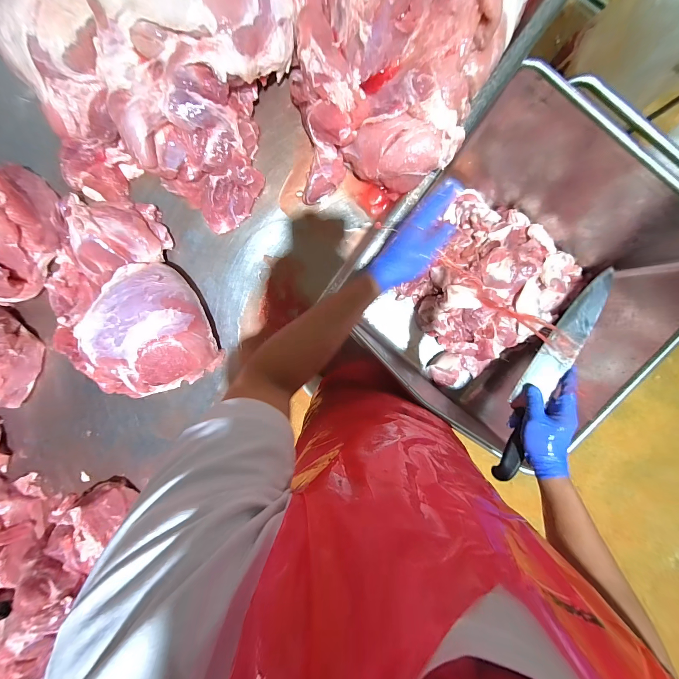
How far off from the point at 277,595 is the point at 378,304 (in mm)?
1039

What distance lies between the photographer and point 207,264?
54.6 centimetres

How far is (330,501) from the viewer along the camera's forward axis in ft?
0.67

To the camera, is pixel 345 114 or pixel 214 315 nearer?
pixel 345 114

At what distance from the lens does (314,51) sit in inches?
15.54

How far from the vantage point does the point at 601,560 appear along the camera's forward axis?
354 mm

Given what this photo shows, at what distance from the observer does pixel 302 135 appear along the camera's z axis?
0.51m

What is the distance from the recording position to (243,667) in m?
0.12

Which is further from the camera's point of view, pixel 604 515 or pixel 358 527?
pixel 604 515

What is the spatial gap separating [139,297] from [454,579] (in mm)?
516

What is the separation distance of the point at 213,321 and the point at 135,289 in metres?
0.14

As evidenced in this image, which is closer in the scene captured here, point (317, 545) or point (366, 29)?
point (317, 545)

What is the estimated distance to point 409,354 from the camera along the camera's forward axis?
112.6cm

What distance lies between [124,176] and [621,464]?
1.97m

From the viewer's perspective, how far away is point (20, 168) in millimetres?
516

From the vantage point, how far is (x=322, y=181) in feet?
1.54

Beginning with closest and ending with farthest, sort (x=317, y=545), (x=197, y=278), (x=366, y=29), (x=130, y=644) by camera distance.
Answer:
(x=130, y=644) < (x=317, y=545) < (x=366, y=29) < (x=197, y=278)

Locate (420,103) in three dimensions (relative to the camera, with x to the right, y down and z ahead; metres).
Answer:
(0.113, -0.328, 0.405)

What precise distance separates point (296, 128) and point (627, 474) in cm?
181.4

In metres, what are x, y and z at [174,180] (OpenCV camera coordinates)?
(-0.285, -0.275, 0.504)

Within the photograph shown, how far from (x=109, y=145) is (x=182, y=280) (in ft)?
0.83

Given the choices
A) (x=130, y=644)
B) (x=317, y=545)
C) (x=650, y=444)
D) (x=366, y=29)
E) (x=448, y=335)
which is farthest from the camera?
(x=650, y=444)

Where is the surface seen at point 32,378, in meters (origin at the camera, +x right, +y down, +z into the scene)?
(-0.623, 0.079, 0.591)
